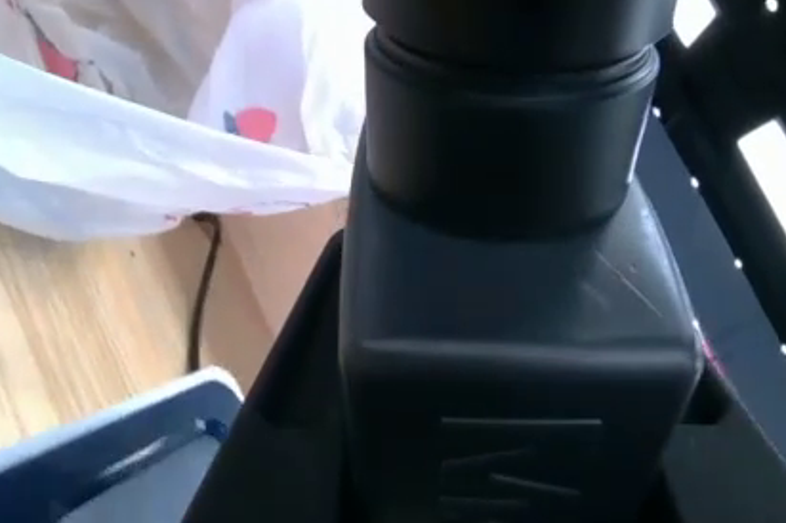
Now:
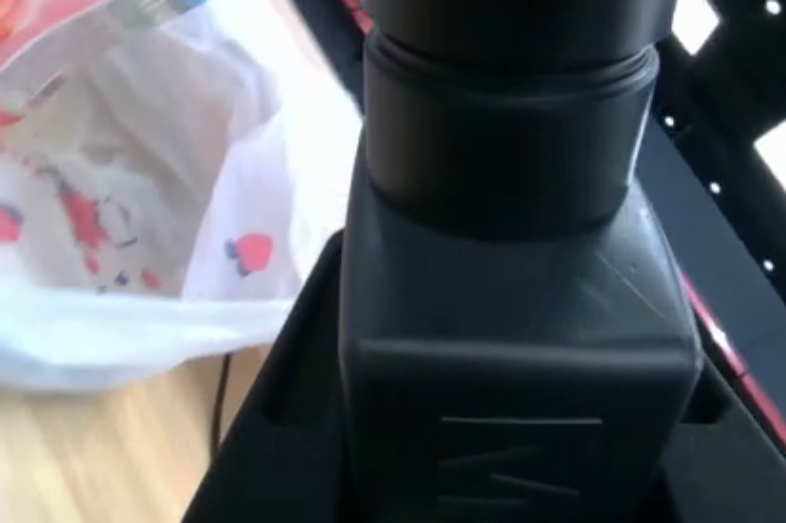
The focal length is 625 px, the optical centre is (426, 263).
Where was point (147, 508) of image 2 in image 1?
[116, 384]
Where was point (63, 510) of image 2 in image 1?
[19, 364]
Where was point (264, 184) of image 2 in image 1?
[271, 52]
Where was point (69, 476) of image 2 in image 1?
[28, 329]
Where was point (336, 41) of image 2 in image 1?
out of view
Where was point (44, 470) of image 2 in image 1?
out of view
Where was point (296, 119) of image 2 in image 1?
out of view
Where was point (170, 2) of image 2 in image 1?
out of view
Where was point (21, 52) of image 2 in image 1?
out of view
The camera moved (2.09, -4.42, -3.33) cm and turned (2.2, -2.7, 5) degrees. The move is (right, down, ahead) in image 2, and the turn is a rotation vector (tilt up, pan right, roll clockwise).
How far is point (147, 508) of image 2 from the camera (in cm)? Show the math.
Match in image 1: (116, 384)
Lens distortion: small
With the camera's turn undone = (116, 384) rotated by (-2.2, 2.7, -5) degrees = (162, 431)
Shift in y = 431 - 508 = -77 px
Pixels from centre = 431 - 263 = 168 px
Depth = (focal length · move down - pixels from centre · move ahead) / shift = (625 · (-4.42) - 168 · (-3.33)) / (-77) = (-2762.5 - (-559.44)) / (-77) = -2203.06 / (-77) = 28.6 cm
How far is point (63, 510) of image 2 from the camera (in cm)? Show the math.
Match in image 1: (19, 364)
Lens distortion: small
With the camera's turn undone = (19, 364) rotated by (-2.2, 2.7, -5) degrees = (68, 419)
Shift in y = 419 - 510 = -91 px
Pixels from centre = 419 - 263 = 156 px
Depth = (focal length · move down - pixels from centre · move ahead) / shift = (625 · (-4.42) - 156 · (-3.33)) / (-91) = (-2762.5 - (-519.48)) / (-91) = -2243.02 / (-91) = 24.6 cm
